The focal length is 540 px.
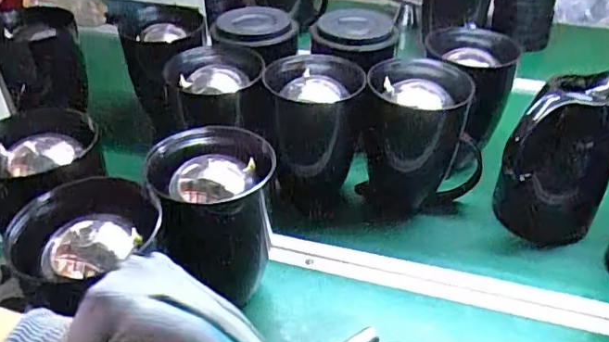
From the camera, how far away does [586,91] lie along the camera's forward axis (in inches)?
26.19

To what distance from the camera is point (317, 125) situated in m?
0.694

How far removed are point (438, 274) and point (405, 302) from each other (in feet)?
0.200

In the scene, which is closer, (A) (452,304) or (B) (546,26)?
(A) (452,304)

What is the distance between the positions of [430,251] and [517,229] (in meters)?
0.120

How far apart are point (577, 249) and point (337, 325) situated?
1.136 feet

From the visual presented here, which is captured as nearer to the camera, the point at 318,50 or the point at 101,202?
the point at 101,202

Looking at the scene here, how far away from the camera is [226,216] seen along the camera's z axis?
499 mm

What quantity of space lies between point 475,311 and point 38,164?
531mm

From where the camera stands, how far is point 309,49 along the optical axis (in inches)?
30.45

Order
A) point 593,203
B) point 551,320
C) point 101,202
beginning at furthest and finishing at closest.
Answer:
1. point 593,203
2. point 551,320
3. point 101,202

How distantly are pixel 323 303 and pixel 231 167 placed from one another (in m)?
0.204

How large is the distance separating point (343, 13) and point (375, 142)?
0.769ft

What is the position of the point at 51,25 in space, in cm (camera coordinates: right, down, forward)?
(-40.9, -23.6, 87.2)

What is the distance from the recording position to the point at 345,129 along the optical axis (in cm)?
70.4

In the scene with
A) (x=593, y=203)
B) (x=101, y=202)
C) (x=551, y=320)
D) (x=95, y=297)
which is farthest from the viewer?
(x=593, y=203)

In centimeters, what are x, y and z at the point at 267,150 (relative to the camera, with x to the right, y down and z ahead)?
(-4.0, -2.2, 58.1)

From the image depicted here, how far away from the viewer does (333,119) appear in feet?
2.251

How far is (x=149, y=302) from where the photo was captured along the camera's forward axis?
24.1 cm

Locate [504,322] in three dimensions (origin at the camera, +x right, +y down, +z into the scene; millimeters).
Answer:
(234, 176, 639)

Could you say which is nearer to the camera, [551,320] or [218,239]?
[218,239]

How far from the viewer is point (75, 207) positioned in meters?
0.505

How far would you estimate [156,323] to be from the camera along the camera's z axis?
0.233 m
